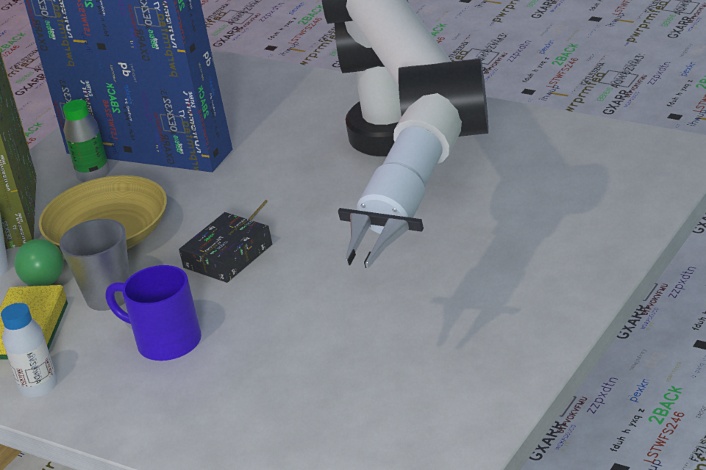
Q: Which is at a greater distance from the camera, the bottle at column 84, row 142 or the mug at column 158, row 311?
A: The bottle
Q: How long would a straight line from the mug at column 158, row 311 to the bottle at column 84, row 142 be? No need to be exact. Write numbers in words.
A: Forty-one centimetres
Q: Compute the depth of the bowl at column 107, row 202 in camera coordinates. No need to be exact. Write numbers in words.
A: Two hundred nineteen centimetres
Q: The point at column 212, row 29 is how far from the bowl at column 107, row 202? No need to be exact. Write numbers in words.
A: Two hundred six centimetres
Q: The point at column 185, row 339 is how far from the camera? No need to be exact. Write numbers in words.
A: One hundred ninety-three centimetres
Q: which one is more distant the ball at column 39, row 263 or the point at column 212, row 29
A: The point at column 212, row 29
